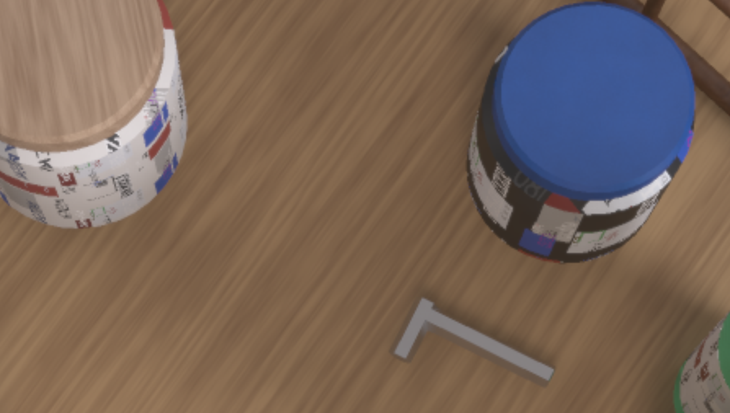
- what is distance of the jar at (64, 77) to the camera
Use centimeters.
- 76.7cm.
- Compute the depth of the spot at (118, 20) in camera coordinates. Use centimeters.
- 77.3cm.
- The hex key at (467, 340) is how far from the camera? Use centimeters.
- 85.6cm.
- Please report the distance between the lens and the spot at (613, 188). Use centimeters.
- 77.6cm.
